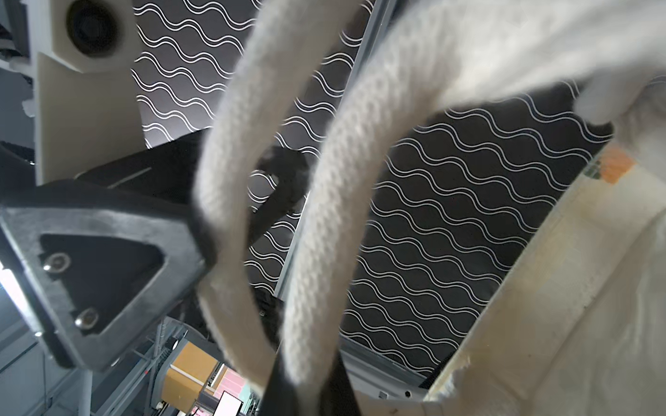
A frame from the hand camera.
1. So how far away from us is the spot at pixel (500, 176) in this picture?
21.7 inches
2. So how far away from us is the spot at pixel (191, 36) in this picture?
20.8 inches
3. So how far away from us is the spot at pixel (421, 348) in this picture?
28.3 inches
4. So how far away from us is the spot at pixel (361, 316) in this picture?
28.1 inches
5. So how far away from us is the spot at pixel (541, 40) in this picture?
1.8 inches
